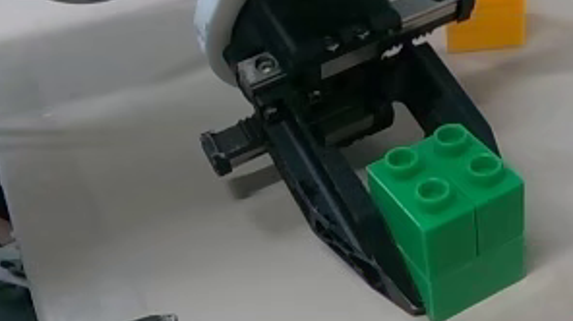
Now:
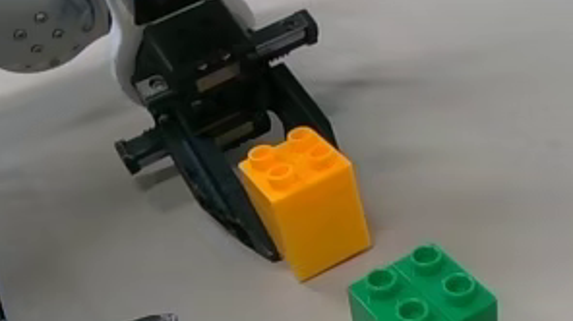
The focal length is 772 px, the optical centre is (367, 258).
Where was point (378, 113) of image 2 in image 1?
hidden
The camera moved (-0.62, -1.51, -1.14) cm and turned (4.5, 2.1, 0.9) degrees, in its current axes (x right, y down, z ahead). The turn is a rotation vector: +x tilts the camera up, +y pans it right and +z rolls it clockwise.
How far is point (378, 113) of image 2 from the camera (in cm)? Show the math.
In image 1: hidden, so can't triangulate
Depth ≈ 35.0 cm
